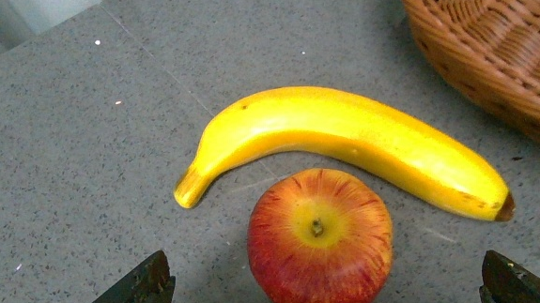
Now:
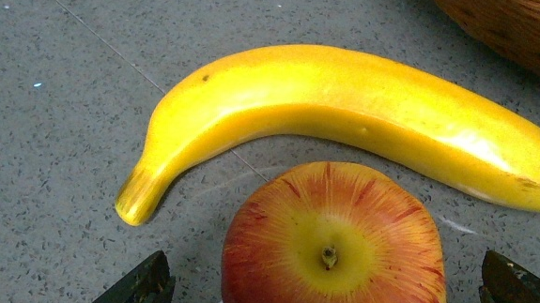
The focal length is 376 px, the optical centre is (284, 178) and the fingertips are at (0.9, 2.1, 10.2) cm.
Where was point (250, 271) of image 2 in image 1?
[266, 230]
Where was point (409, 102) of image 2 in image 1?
[387, 133]
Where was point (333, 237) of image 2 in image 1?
[320, 214]
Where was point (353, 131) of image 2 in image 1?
[348, 152]
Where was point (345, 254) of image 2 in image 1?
[326, 226]
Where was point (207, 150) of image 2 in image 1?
[241, 158]
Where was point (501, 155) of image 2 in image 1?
[449, 174]
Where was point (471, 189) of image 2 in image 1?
[432, 200]
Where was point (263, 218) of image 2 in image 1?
[277, 199]
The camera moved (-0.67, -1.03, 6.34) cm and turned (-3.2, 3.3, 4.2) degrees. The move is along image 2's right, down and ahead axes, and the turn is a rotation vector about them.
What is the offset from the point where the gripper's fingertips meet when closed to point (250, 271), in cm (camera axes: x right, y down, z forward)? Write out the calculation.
Match in image 1: (266, 230)
Lens distortion: small
Corrected for the turn = (266, 230) rotated by (3.2, -3.3, -4.2) degrees = (247, 211)
Disparity in y = 211 - 271 = -60 px
Pixels from centre = 211 - 178 = 33 px
Depth = (focal length × move down - pixels from centre × move ahead) / disparity = (376 × (-1.03) - 33 × 6.34) / (-60) = (-387.28 - 209.22) / (-60) = -596.5 / (-60) = 9.9 cm
Right of the camera = (x - centre x) × depth / focal length = (250 - 284) × 9.9 / 376 = -0.9 cm
Down from the camera = (y - centre y) × depth / focal length = (271 - 178) × 9.9 / 376 = 2.4 cm
From the fingertips = (right, down, depth) - fingertips = (-0.9, 2.4, 9.9) - (0.9, 2.1, 10.2) = (-1.8, 0.3, -0.3) cm
Would closing now pinch that exact spot? yes
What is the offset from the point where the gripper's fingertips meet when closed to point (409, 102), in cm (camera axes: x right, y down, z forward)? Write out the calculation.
Match in image 1: (387, 133)
Lens distortion: small
Corrected for the turn = (387, 133) rotated by (3.2, -3.3, -4.2) degrees = (361, 106)
Disparity in x = 361 - 409 = -48 px
Pixels from centre = 361 - 284 = 77 px
Depth = (focal length × move right - pixels from centre × move ahead) / disparity = (376 × (-0.67) - 77 × 6.34) / (-48) = (-251.92 - 488.18) / (-48) = -740.1 / (-48) = 15.4 cm
Right of the camera = (x - centre x) × depth / focal length = (409 - 284) × 15.4 / 376 = 5.1 cm
Down from the camera = (y - centre y) × depth / focal length = (102 - 178) × 15.4 / 376 = -3.1 cm
From the fingertips = (right, down, depth) - fingertips = (5.1, -3.1, 15.4) - (0.9, 2.1, 10.2) = (4.2, -5.2, 5.2) cm
Would closing now pinch that exact spot? no
